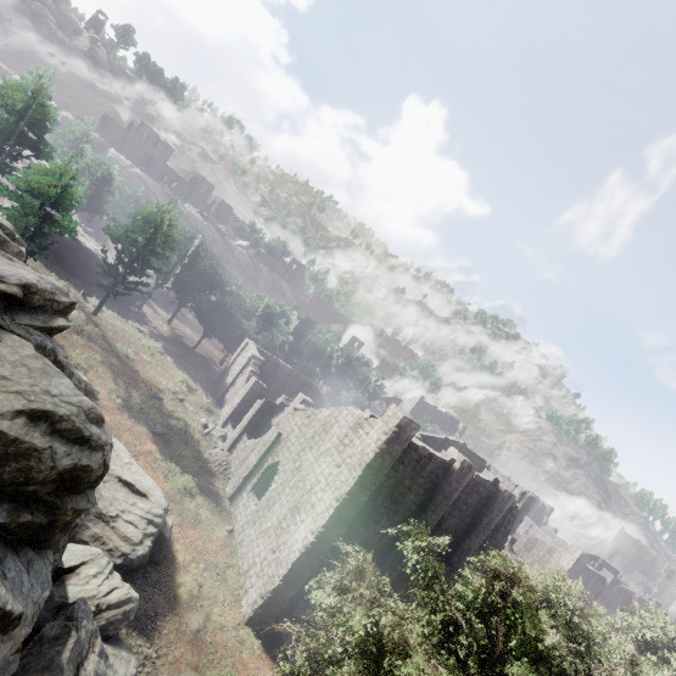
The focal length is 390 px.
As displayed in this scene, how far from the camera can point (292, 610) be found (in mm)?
19648

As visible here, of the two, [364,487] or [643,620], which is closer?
[364,487]

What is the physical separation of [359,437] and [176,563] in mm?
10654

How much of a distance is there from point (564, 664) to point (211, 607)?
14.7 meters

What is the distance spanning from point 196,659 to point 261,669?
3305mm

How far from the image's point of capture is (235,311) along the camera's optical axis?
51416 millimetres

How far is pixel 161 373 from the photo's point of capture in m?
35.8

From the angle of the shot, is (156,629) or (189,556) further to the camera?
(189,556)

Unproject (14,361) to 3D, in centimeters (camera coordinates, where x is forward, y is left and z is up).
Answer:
(691, 556, -42)

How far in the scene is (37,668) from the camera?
349 inches

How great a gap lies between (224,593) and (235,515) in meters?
6.47

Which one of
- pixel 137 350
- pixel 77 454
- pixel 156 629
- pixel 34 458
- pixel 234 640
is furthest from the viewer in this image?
pixel 137 350

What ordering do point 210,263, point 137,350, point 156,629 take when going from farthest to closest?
1. point 210,263
2. point 137,350
3. point 156,629

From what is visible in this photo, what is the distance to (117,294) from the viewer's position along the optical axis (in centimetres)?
3238

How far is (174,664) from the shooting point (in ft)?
47.3

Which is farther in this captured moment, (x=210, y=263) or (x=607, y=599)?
(x=210, y=263)

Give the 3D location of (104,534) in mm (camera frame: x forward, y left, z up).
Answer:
(15294, 9113, -7683)

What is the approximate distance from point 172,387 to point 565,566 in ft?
136

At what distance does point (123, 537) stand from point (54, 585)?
3686mm

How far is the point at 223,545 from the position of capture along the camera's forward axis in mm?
22493

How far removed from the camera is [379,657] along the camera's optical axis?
808 cm

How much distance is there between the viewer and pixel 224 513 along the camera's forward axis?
2505 centimetres

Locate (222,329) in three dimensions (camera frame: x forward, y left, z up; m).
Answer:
(51.33, 14.99, 0.99)
